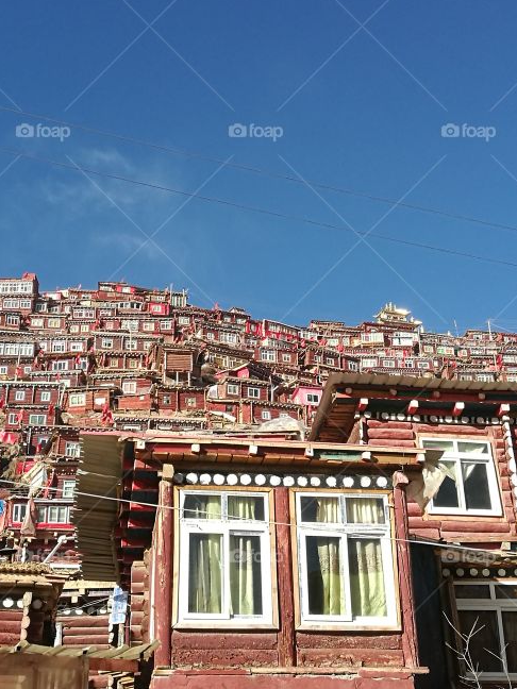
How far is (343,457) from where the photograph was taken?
17.7m

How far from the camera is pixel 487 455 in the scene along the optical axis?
996 inches

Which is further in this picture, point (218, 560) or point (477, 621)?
point (477, 621)

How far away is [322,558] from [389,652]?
2.01 meters

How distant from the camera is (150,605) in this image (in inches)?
663

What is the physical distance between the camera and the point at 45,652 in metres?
12.1

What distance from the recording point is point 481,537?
2395 cm

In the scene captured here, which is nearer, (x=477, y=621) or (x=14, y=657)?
(x=14, y=657)

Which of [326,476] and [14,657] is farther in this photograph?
[326,476]

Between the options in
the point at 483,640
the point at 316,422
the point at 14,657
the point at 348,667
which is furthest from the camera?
the point at 316,422

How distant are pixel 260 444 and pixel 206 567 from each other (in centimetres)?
247

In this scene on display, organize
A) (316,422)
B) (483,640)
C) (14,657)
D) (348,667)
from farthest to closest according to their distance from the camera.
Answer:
(316,422) > (483,640) > (348,667) > (14,657)

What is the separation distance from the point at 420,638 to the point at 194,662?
692 centimetres

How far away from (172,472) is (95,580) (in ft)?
38.3

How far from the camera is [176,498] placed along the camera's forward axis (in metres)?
17.1

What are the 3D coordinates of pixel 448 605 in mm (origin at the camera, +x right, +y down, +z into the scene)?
(4503, 6203, 21773)

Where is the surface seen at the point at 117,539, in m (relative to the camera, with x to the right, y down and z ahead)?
(-3.34, 4.60, 21.26)

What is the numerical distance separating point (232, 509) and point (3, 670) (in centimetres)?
601

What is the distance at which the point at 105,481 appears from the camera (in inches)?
726

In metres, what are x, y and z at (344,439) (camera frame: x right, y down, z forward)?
(2.53, 2.83, 26.76)

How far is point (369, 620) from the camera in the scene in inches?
666

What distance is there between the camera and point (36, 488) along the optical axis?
2417 inches

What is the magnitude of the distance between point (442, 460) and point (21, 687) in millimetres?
15167
